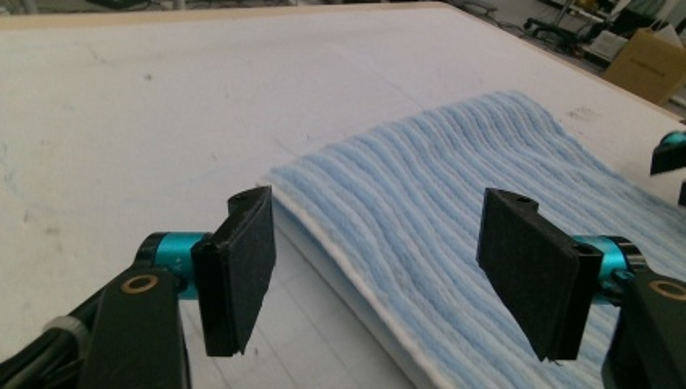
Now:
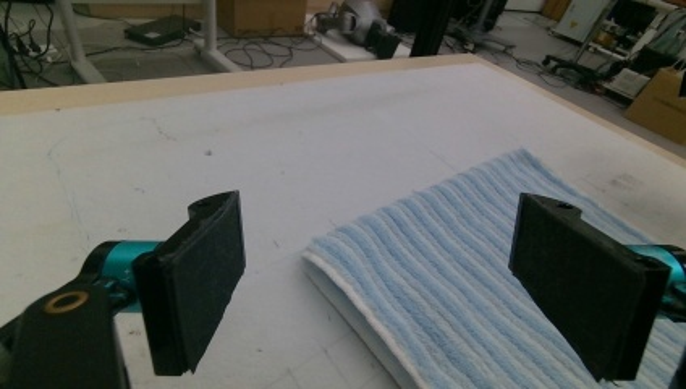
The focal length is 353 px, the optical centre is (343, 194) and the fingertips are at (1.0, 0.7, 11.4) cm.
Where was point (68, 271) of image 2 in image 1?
out of view
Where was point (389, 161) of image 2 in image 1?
[345, 90]
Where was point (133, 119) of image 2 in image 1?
[65, 44]
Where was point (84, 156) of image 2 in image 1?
[6, 75]
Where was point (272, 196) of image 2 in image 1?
[214, 117]
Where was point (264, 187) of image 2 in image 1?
[206, 108]
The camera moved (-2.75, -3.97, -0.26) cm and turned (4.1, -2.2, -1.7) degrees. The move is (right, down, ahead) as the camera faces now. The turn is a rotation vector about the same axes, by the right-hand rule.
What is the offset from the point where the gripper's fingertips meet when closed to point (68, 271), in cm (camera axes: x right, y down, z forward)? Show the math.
Same point in image 1: out of view, so can't triangulate
Estimated depth ≈ 17.7 cm
Right of the camera ≈ -14.0 cm
Down from the camera ≈ 3.9 cm
From the fingertips = (right, down, depth) - fingertips = (-14.0, 3.9, 17.7) - (1.0, 0.7, 11.4) = (-15.0, 3.2, 6.3) cm
If I closed now, would that point be between the fingertips? no
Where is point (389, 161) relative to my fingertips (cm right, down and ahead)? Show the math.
Same point in image 1: (345, 90)
Lens distortion: small
Corrected for the turn = (345, 90) rotated by (-4.1, 2.2, 1.7) degrees = (361, 117)
Shift in y = 117 - 161 = -44 px
Pixels from centre = 117 - 194 = -77 px
Depth = (focal length · move down - pixels from centre · move ahead) / shift = (353 · (-3.97) - (-77) · (-0.26)) / (-44) = (-1401.41 - 20.02) / (-44) = -1421.43 / (-44) = 32.3 cm
Right of the camera = (x - centre x) · depth / focal length = (389 - 343) · 32.3 / 353 = 4.2 cm
Down from the camera = (y - centre y) · depth / focal length = (161 - 194) · 32.3 / 353 = -3.0 cm
From the fingertips = (right, down, depth) - fingertips = (4.2, -3.0, 32.3) - (1.0, 0.7, 11.4) = (3.2, -3.7, 20.9) cm
If I closed now, would that point be between the fingertips? no
